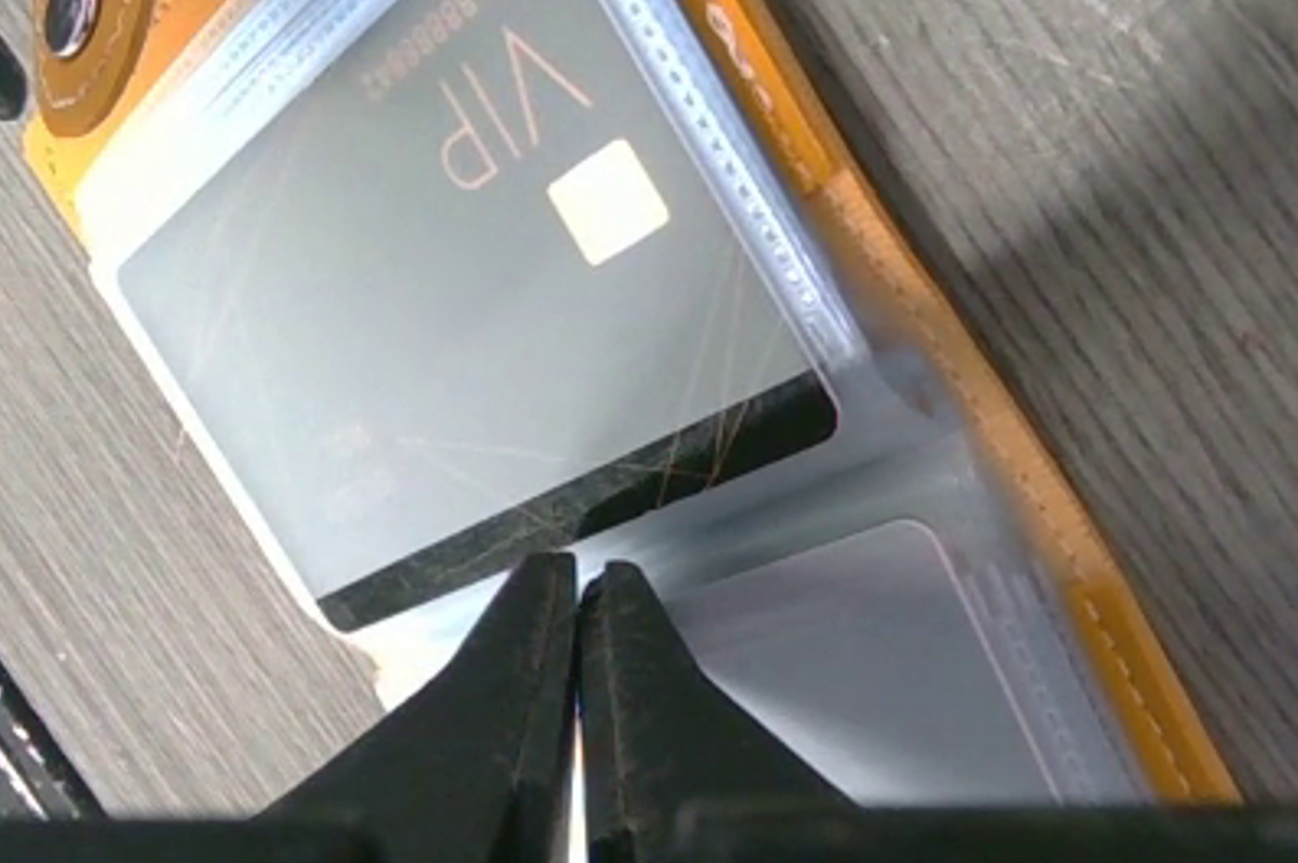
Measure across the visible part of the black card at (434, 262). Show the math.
Physical span ≈ 5.3 cm
Opposite edges: (318, 75), (598, 528)
Span in pixels = sqrt((598 - 318)^2 + (528 - 75)^2) = 533 px
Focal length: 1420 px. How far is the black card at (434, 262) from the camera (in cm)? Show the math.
Distance from the camera = focal length * physical span / span in pixels = 1420 * 5.3 / 533 = 14.1 cm
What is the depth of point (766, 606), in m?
0.13
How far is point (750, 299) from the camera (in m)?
0.12
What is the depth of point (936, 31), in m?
0.11
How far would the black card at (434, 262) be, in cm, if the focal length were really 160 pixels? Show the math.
Distance from the camera = focal length * physical span / span in pixels = 160 * 5.3 / 533 = 1.6 cm
